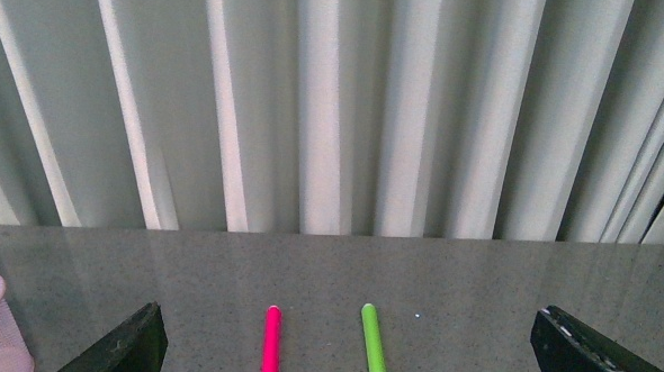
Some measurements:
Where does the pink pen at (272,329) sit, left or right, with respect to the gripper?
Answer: left
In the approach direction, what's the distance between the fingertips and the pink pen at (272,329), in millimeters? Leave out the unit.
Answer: 269
